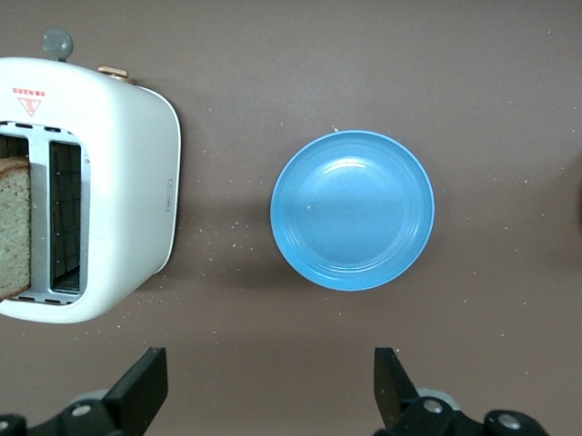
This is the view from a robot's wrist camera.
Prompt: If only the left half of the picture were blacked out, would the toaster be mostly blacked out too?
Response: yes

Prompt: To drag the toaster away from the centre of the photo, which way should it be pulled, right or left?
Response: left

